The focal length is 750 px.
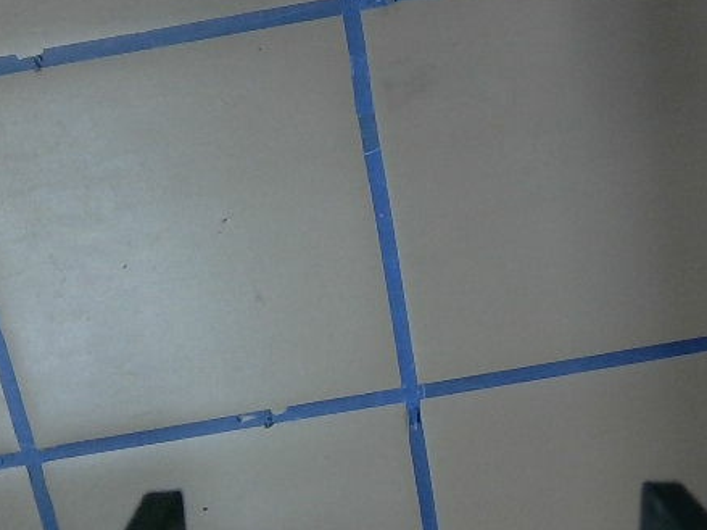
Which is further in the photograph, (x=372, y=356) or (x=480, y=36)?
(x=372, y=356)

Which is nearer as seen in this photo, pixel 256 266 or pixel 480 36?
pixel 480 36

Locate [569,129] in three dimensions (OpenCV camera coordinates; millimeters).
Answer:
(126, -79, 435)

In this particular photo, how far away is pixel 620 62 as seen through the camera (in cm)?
42.5

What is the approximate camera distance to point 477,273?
0.457 metres

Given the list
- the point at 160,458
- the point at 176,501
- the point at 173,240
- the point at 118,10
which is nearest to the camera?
the point at 176,501

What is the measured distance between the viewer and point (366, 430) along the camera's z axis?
0.483 metres

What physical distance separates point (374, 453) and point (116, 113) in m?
0.263

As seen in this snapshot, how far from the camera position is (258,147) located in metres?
0.434

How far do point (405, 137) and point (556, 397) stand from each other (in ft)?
0.629

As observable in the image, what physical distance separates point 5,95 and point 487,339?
31.9cm

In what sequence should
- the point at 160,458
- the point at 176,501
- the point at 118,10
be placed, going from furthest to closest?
1. the point at 160,458
2. the point at 118,10
3. the point at 176,501

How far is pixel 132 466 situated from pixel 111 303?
0.110 metres

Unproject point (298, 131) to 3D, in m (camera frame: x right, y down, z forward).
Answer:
(-0.032, -0.078, 0.431)

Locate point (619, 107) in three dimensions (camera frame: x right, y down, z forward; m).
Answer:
(0.154, -0.092, 0.432)

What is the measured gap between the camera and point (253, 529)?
50.1cm

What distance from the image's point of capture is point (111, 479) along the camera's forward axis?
48.9cm

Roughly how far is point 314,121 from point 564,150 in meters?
0.147

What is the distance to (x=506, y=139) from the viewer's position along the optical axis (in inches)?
17.14

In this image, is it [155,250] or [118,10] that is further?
[155,250]

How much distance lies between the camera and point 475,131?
43.4cm

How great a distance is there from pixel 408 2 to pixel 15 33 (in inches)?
8.68

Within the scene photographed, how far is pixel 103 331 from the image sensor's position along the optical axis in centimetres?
46.1
